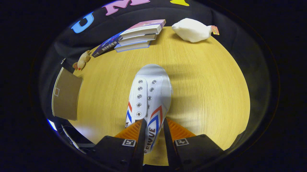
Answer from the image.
Q: Okay, the white shoe at (150,95) versus the dark book at (105,45): which one's closer to the camera?
A: white shoe
Q: I'd like the distance from the camera to the surface at (125,66). Measure in cm.
A: 26.0
Q: Check whether the distance from the camera to the wooden counter at (206,95) is below 8 cm. (Y/N)
A: N
